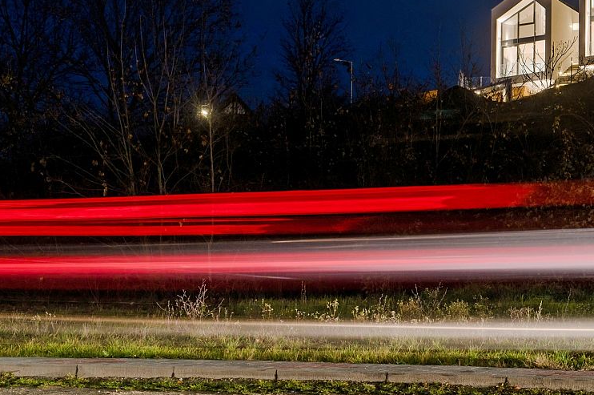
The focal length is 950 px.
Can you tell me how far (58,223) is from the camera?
22681 mm

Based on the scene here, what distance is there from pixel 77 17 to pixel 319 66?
1237cm

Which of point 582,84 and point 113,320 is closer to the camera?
point 113,320

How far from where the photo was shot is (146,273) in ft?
69.7

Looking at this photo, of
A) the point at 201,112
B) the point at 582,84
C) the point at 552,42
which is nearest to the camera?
the point at 201,112

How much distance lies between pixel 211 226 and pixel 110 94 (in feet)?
28.3

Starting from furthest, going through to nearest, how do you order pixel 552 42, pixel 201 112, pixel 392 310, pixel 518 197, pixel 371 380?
1. pixel 552 42
2. pixel 201 112
3. pixel 518 197
4. pixel 392 310
5. pixel 371 380

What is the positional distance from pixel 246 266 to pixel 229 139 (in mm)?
14088

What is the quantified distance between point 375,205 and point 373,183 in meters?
9.94

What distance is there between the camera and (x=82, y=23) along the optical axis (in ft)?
98.2

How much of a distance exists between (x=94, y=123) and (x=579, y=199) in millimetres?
14807

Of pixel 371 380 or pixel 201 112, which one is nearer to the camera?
pixel 371 380

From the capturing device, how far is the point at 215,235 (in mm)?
22627

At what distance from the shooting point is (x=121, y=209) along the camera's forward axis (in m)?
22.6

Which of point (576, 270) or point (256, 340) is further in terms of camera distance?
point (576, 270)

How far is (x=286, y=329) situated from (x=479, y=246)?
496 centimetres

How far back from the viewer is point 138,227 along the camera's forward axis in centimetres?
2233

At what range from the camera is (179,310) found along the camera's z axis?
62.8 feet

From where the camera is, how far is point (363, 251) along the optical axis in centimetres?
1830

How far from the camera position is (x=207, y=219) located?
22.0 meters

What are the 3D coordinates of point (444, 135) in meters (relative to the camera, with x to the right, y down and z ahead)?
(4.98, -2.11, 31.73)

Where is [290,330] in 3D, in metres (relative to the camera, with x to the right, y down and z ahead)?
(-0.11, 2.13, 15.26)

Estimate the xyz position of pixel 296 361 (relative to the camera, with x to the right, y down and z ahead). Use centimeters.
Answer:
(0, 198, 1144)
